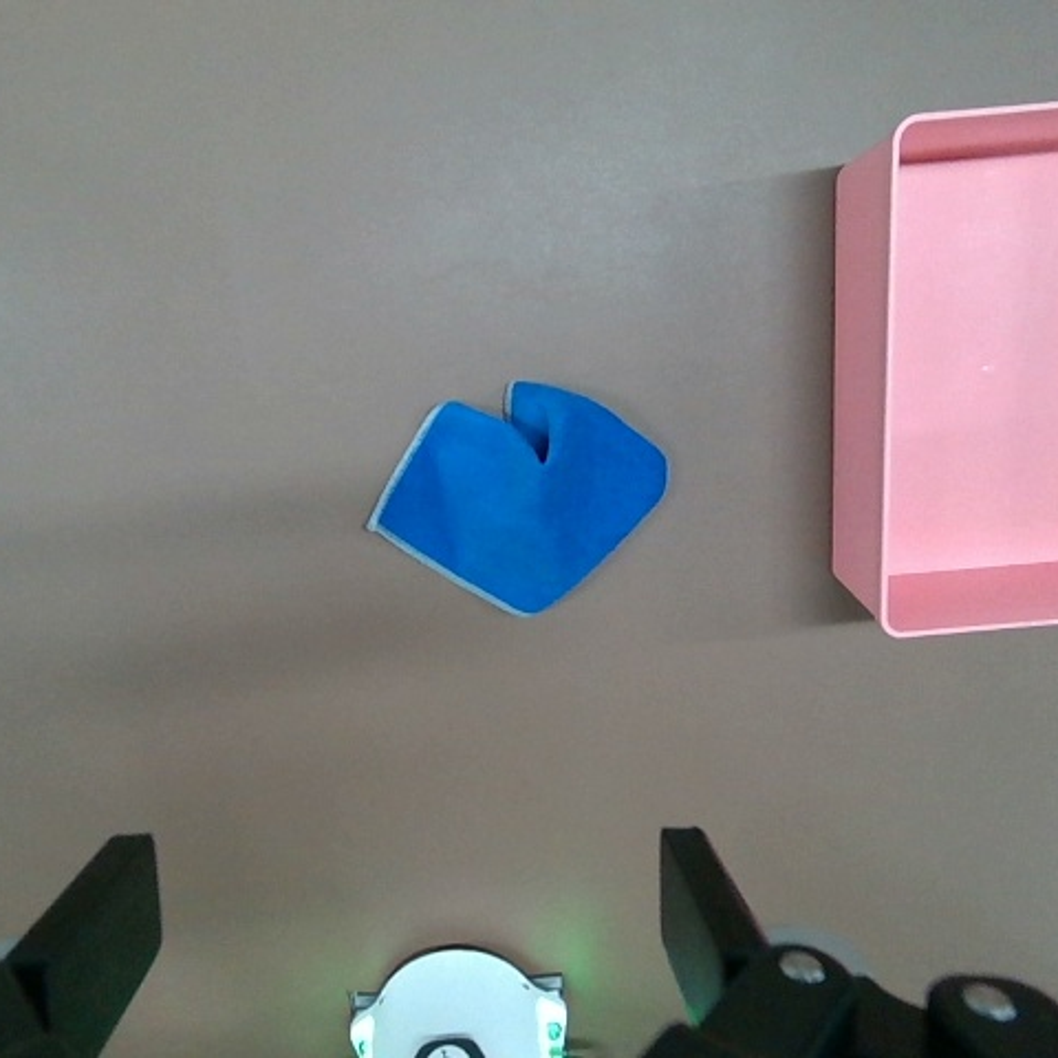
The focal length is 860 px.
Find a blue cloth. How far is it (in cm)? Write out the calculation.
Pixel: (516, 505)
Edges: (419, 429), (617, 546)
Apparent size = √((617 − 419)² + (546 − 429)²) = 230 px
Actual size ≈ 17.1 cm
Depth = focal length × actual size ÷ apparent size = 860 × 17.1 ÷ 230 = 63.9 cm
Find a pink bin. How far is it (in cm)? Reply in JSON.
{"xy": [1001, 413], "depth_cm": 62.2}
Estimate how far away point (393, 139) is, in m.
0.581
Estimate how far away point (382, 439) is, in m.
0.631
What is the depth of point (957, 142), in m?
0.541
